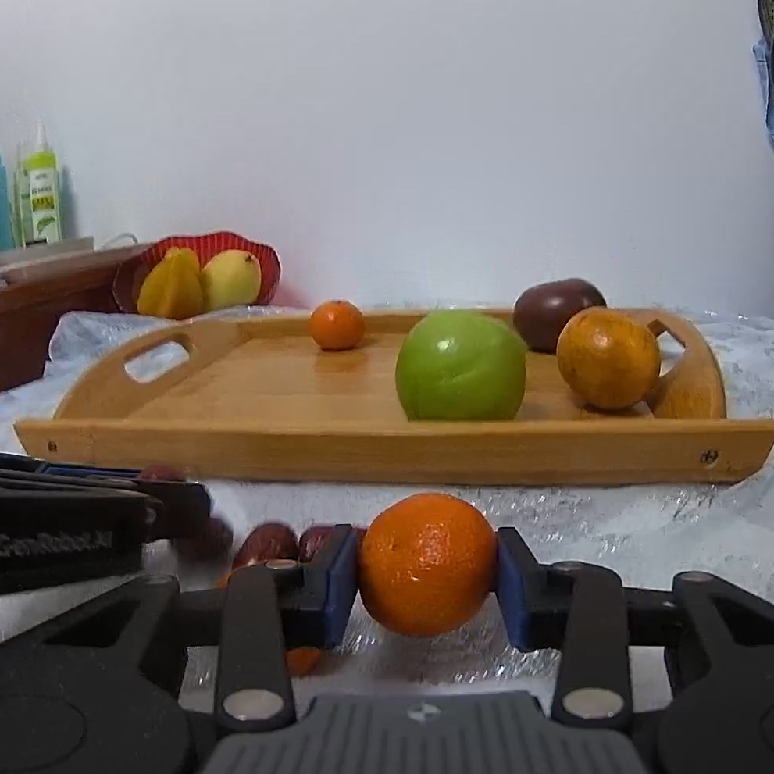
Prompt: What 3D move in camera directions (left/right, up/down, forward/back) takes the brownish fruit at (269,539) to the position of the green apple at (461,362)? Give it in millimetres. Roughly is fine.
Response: right 68 mm, up 63 mm, forward 49 mm

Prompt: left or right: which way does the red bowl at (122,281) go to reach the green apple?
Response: right

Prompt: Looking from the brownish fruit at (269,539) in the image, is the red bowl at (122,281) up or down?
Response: up

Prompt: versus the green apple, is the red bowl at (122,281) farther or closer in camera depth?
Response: farther

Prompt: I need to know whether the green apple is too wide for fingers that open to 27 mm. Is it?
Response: yes

